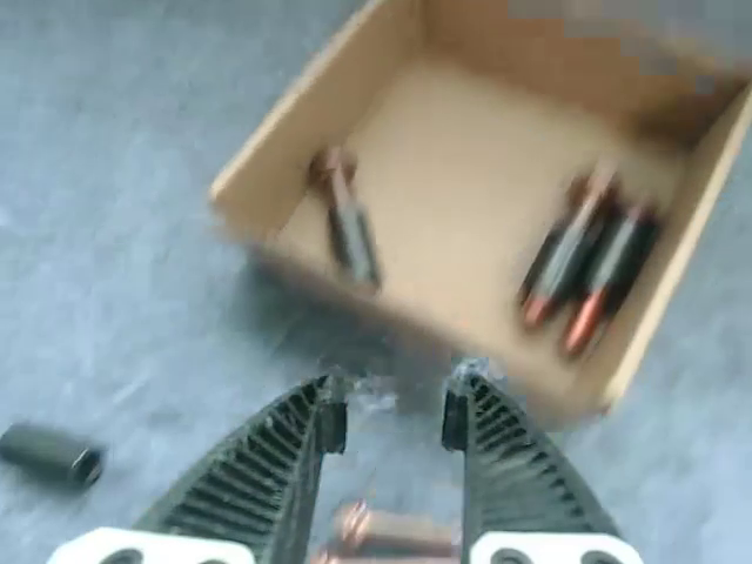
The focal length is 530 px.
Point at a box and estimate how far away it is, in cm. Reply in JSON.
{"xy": [471, 106], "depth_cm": 25.4}
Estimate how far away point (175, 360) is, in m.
0.22
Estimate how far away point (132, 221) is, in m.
0.24
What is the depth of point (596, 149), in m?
0.24
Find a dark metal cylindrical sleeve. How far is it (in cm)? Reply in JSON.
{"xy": [48, 452], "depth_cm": 19.3}
